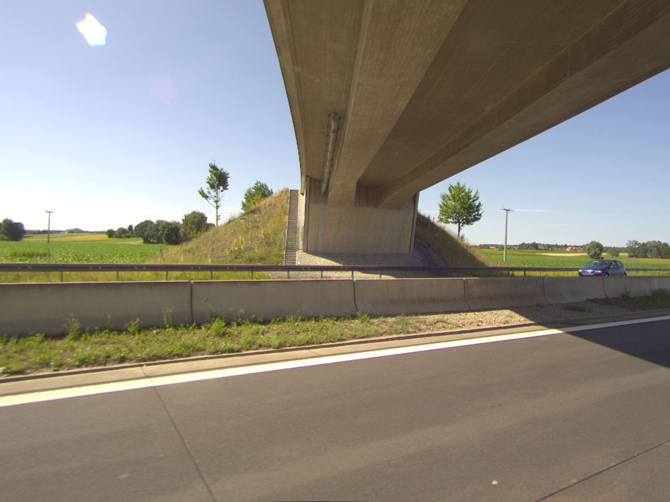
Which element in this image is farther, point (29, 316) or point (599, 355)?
point (599, 355)

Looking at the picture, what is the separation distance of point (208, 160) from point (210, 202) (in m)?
3.53

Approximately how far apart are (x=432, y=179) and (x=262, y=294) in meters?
20.0

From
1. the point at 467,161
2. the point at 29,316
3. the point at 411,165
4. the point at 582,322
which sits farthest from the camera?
the point at 411,165

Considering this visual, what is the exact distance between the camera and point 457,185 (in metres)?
43.6

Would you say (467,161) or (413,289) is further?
(467,161)

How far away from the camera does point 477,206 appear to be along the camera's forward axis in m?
44.3

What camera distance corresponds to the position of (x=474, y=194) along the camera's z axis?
4297 centimetres

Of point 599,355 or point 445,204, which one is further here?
point 445,204

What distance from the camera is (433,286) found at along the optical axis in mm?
10408

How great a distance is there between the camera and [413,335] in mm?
8025

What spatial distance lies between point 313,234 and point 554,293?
66.9ft

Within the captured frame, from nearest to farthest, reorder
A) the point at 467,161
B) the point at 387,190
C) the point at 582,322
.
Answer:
the point at 582,322 < the point at 467,161 < the point at 387,190

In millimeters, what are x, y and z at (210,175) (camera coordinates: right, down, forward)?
(-11092, -6433, 36311)

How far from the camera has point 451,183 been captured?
43865 mm

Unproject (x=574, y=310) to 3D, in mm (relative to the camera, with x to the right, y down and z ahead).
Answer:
(6692, 1590, 11789)

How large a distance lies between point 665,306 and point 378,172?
1802 centimetres

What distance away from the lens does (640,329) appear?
29.7 feet

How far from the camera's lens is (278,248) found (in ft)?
101

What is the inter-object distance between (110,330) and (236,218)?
1167 inches

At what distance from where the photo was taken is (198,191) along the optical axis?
35881mm

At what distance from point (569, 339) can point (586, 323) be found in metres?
2.47

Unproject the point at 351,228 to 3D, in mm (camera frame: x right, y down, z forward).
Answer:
(1336, -1773, 33122)
